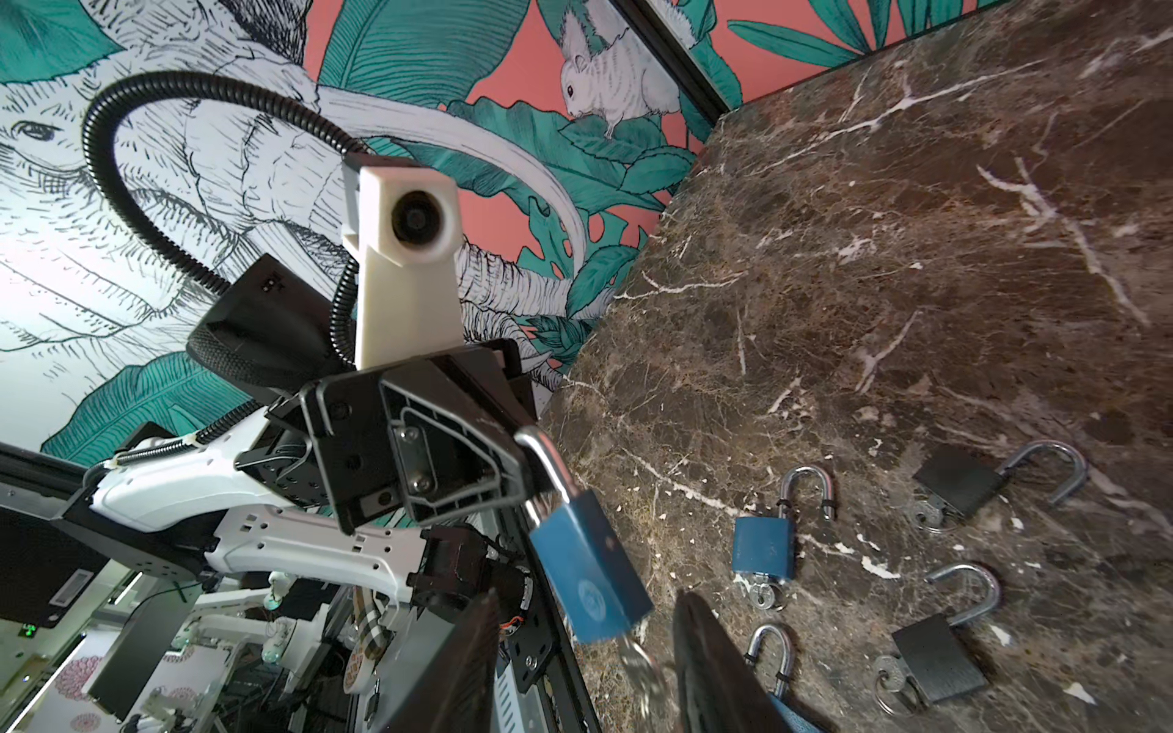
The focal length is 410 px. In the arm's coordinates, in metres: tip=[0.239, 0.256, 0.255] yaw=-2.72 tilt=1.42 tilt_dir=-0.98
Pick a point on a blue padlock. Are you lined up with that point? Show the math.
Blue padlock: at (587, 565)
Where the gripper would land if lowered straight down: (634, 637)
Gap right in the image ≈ -0.005 m
Gap up in the image ≈ 0.015 m
Image right, in the arm's axes = (cos(yaw), sin(yaw)) = (cos(-2.72), sin(-2.72)) = (-0.912, -0.409)
Image up, in the arm's axes = (-sin(yaw), cos(yaw)) = (0.409, -0.912)
Move = gap right × image right + gap up × image up = -0.005 × (-0.912, -0.409) + 0.015 × (0.409, -0.912) = (0.011, -0.012) m
Target = tip + move = (0.239, 0.256) + (0.011, -0.012) = (0.250, 0.244) m
Distance to move = √(0.011² + (-0.012)²) = 0.016 m
Lined up (within 0.02 m)? 0.016 < 0.02, so yes
